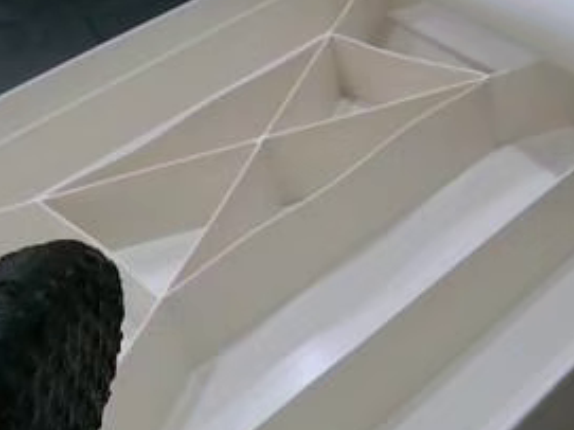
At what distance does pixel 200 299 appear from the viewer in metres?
0.25

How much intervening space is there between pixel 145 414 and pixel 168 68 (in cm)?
21.3

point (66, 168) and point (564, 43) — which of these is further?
point (66, 168)

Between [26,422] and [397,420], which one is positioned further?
[397,420]

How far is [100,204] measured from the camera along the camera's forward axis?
11.73 inches

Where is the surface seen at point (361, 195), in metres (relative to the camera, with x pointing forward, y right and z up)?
(0.274, 0.024, 0.006)

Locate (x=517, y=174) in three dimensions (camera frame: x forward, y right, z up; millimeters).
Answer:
(284, 77, 13)

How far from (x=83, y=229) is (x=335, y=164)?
8.9 centimetres

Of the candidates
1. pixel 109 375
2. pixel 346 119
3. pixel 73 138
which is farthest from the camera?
pixel 73 138

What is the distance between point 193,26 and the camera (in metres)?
0.43

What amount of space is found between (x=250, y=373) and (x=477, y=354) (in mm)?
65

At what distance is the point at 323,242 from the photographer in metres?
0.27

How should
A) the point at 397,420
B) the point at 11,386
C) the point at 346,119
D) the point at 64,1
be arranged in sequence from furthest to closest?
1. the point at 64,1
2. the point at 346,119
3. the point at 397,420
4. the point at 11,386

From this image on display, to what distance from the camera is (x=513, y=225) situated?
225 mm

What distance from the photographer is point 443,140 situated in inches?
11.33

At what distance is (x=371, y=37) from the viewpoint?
0.42 meters

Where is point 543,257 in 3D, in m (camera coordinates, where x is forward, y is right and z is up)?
(0.231, 0.070, -0.012)

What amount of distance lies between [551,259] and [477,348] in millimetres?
32

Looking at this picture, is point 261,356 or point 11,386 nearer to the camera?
point 11,386

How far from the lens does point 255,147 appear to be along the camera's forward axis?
0.30 m

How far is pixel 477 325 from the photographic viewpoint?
0.23m

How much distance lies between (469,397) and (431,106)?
10.8 cm

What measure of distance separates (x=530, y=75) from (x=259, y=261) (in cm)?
11.4
